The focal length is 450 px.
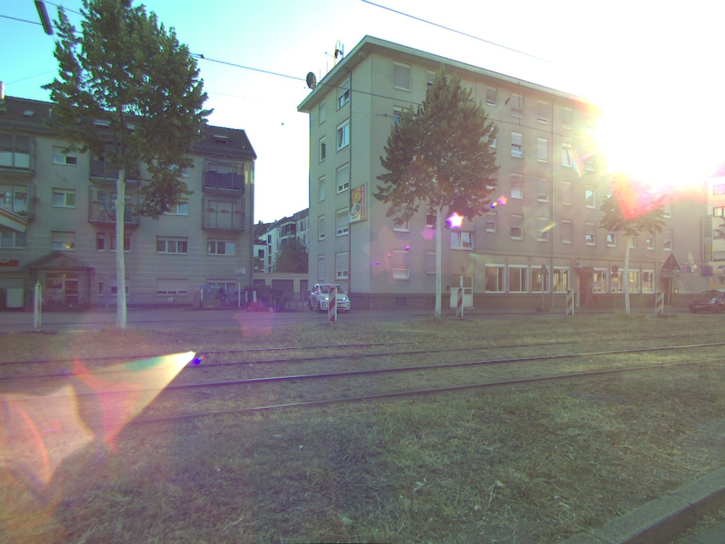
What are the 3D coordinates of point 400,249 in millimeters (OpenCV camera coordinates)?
(2252, -1300, 26533)

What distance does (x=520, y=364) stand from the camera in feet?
26.4

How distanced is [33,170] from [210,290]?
15896 mm

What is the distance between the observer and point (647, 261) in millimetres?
38211

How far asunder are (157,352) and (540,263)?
25068 mm

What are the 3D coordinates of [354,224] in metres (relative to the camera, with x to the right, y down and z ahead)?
(-0.50, -2.73, 26.89)

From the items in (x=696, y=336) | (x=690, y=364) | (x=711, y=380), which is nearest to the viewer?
(x=711, y=380)

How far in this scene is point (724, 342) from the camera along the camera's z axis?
11598 mm

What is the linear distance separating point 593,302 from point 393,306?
18116mm

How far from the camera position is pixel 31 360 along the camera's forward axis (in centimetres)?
738

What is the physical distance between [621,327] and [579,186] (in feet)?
70.4

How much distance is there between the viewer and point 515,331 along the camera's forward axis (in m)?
13.4

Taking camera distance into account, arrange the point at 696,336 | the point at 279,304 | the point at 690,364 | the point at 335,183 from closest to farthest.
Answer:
1. the point at 690,364
2. the point at 696,336
3. the point at 279,304
4. the point at 335,183

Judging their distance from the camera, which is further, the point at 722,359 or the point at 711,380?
the point at 722,359

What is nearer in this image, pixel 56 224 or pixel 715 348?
pixel 715 348

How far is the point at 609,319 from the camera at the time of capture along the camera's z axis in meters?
17.2

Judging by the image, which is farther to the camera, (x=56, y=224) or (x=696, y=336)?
(x=56, y=224)

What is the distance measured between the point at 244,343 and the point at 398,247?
1755cm

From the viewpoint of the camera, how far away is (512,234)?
101ft

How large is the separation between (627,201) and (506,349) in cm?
1339

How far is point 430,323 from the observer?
46.8 ft

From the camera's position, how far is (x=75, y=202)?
103ft

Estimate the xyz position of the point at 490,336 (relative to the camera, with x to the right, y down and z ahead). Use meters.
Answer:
(3.43, 1.65, 12.07)
